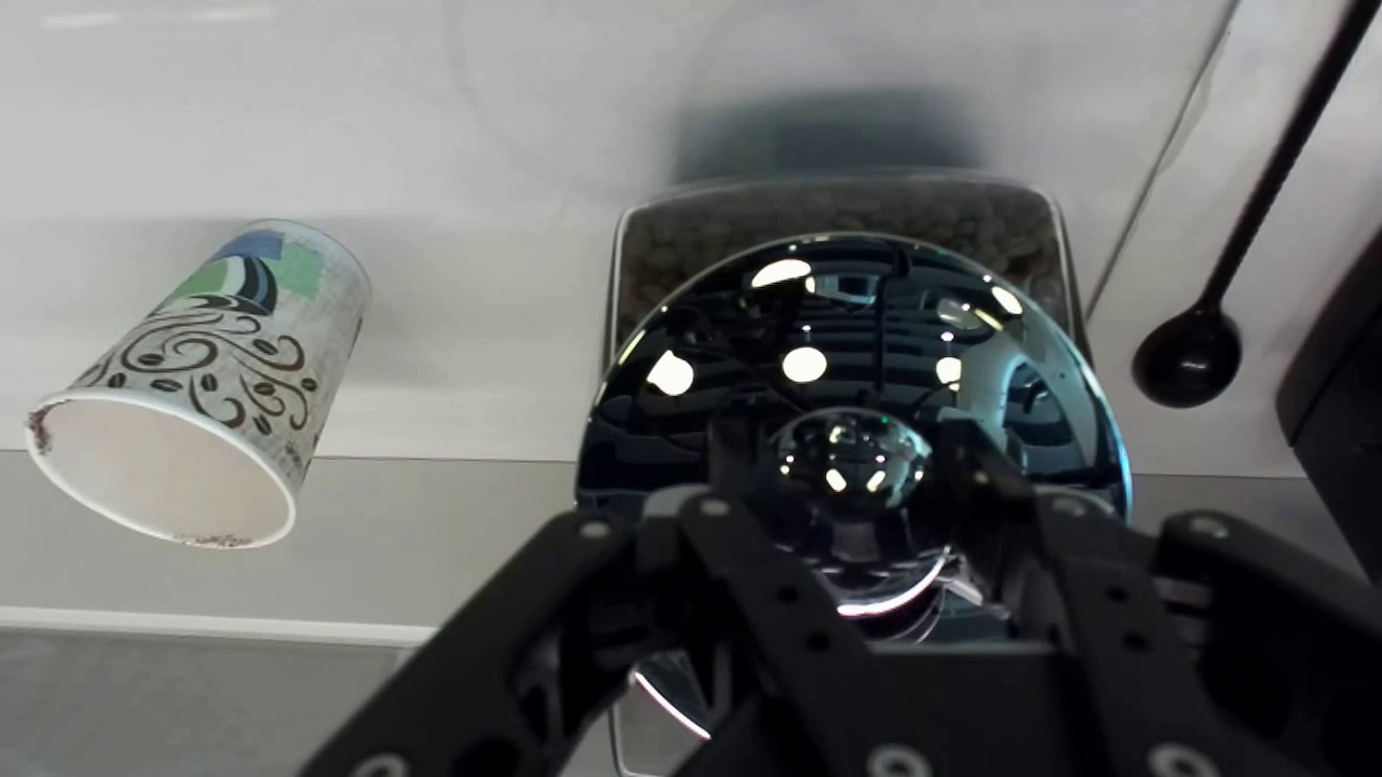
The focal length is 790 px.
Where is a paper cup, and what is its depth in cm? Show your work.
Pixel: (175, 438)
Edge pixels: (153, 311), (300, 484)
Size in pixels = √((300 - 153)² + (484 - 311)²) = 227 px
Physical size ≈ 8.0 cm
Distance from the camera = focal length × physical size / size in pixels = 790 × 8.0 / 227 = 27.8 cm
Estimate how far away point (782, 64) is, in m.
0.265
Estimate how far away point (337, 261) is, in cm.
33.4
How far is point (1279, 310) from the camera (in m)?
0.322
